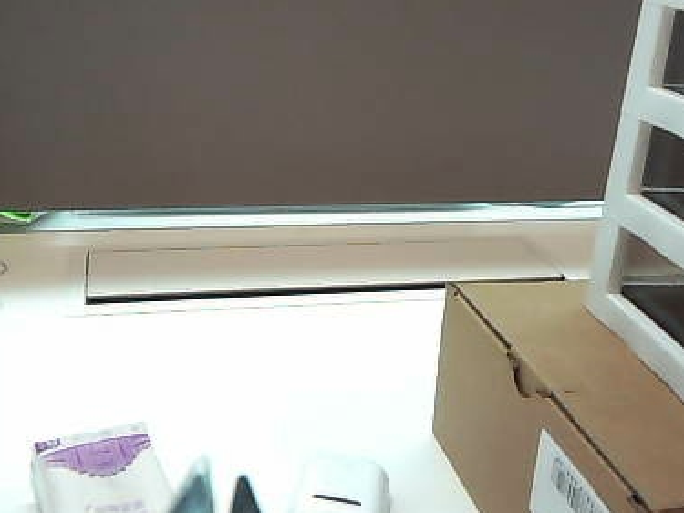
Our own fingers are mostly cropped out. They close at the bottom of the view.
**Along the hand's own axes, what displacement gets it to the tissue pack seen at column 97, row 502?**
Left by 7.8 centimetres, down by 20.7 centimetres, forward by 17.0 centimetres

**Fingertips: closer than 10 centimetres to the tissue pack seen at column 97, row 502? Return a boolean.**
False

